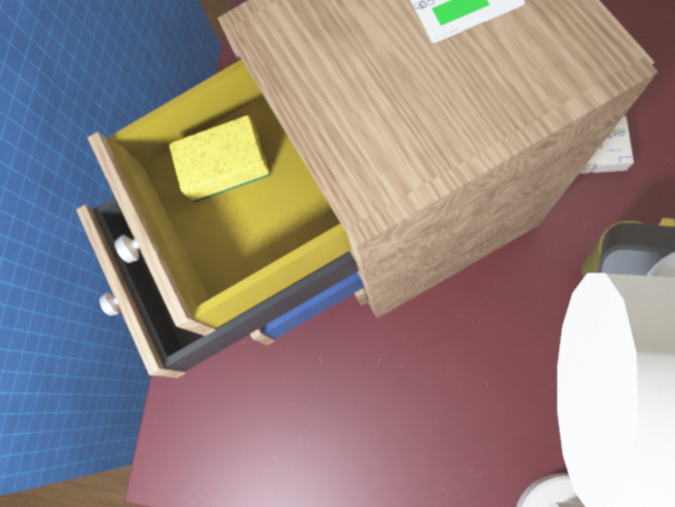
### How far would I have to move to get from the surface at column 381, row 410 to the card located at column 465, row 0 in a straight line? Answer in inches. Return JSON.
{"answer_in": 21}

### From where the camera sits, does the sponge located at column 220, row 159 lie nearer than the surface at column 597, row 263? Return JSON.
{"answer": true}

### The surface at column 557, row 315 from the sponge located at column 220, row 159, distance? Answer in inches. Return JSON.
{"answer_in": 21}

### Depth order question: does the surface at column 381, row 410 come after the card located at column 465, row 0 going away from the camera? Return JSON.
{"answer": true}

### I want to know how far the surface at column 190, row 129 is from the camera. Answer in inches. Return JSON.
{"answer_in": 23}

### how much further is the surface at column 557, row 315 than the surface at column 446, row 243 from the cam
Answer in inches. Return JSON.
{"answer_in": 7}

